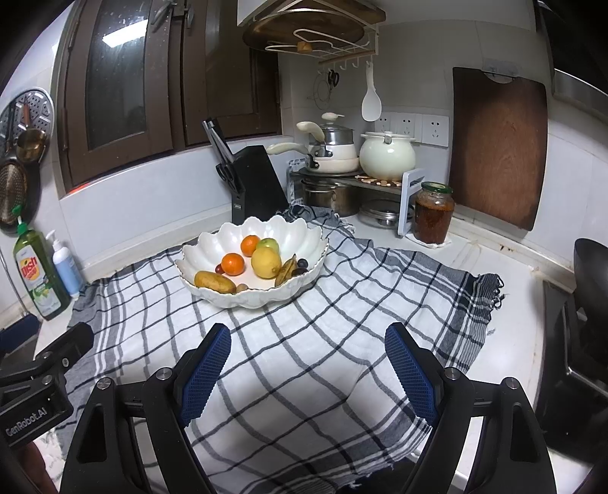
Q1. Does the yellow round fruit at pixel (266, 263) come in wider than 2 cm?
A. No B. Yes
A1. B

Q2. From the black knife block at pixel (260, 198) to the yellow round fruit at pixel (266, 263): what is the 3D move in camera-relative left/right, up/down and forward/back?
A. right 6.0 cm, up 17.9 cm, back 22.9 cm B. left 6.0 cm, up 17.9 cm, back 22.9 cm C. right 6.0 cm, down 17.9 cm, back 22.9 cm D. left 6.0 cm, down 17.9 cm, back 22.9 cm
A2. C

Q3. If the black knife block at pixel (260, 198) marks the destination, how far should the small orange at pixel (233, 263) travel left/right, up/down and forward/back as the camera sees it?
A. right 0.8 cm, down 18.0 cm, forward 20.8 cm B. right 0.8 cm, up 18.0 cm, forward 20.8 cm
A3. B

